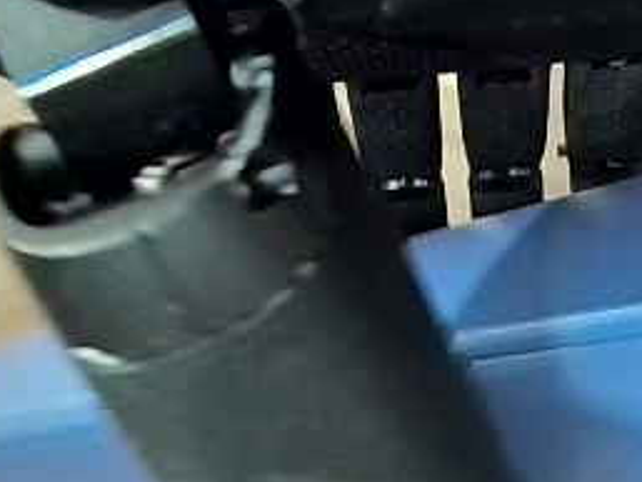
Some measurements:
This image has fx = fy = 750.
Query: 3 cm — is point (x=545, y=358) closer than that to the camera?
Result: No.
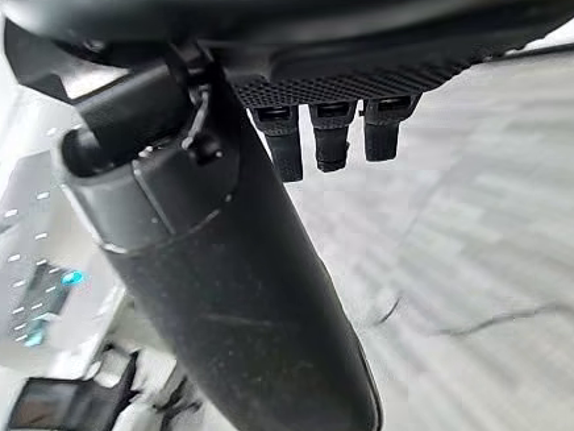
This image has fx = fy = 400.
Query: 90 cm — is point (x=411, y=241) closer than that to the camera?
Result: No.
